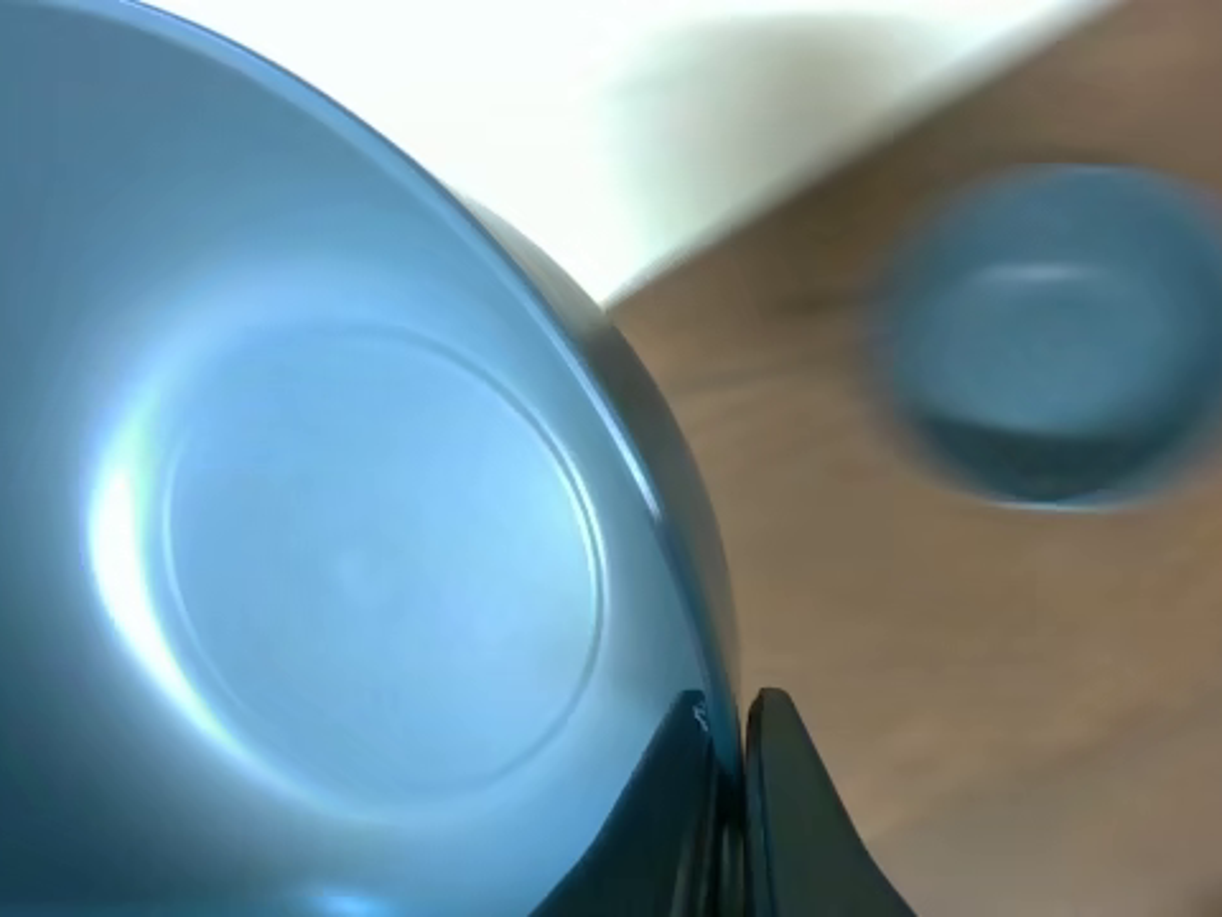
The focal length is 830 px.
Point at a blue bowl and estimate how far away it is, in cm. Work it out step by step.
Position in the image: (1073, 342)
Endpoints: (1070, 166), (1070, 508)
Size in pixels = 508 - 166 = 342 px
True size ≈ 16.1 cm
Distance from the camera = focal length × true size / size in pixels = 830 × 16.1 / 342 = 39.1 cm
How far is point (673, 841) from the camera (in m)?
0.065
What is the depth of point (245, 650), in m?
0.144
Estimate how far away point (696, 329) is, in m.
0.510
